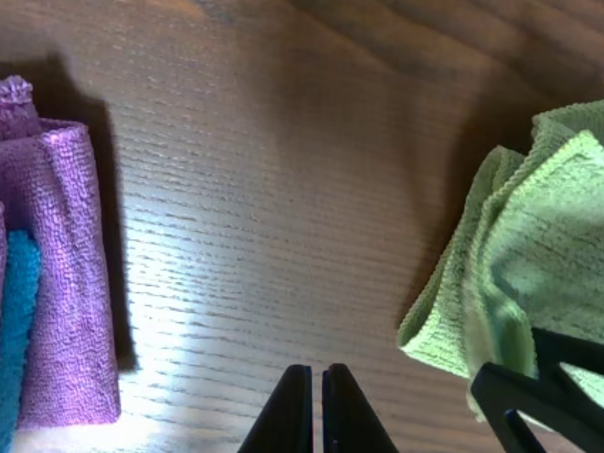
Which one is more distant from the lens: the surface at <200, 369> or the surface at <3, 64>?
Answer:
the surface at <200, 369>
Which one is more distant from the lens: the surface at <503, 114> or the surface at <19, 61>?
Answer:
the surface at <503, 114>
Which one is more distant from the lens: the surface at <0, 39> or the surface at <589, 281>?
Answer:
the surface at <589, 281>
